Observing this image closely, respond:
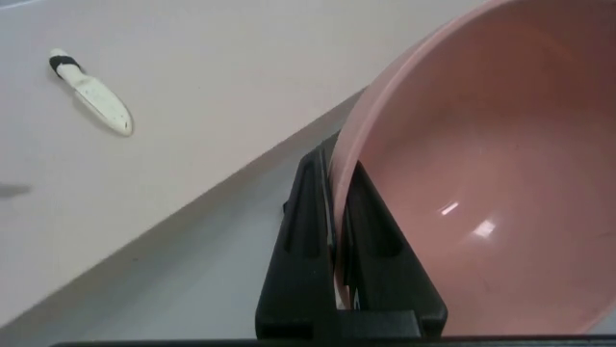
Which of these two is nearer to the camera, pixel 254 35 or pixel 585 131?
pixel 585 131

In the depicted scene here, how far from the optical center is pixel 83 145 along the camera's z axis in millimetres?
261

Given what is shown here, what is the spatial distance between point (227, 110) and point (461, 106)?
0.715ft

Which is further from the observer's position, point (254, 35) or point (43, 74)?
point (254, 35)

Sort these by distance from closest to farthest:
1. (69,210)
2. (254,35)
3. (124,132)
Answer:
1. (69,210)
2. (124,132)
3. (254,35)

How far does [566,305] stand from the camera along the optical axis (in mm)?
147

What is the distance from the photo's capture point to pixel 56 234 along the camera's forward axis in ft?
0.66

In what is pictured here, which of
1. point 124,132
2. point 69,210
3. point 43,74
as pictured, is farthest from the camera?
point 43,74

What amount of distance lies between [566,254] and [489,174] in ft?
0.17

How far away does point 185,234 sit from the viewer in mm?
231

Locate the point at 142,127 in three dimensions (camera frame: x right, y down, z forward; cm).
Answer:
(-14.5, -4.5, 28.0)

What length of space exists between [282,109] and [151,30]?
0.883 feet

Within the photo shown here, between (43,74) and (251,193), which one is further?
(43,74)

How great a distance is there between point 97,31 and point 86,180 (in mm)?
309

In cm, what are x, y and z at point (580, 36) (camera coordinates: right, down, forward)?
(10.3, -5.3, 11.8)

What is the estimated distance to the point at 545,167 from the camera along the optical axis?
5.98 inches

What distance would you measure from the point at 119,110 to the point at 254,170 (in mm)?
151

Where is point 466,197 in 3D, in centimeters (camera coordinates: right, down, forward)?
(8.2, 1.0, 16.2)

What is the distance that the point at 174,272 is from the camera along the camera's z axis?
0.814 ft

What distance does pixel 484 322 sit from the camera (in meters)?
0.15

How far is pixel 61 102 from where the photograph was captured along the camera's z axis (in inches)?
11.93

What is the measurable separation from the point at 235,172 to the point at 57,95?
0.717 ft

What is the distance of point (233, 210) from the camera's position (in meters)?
0.26
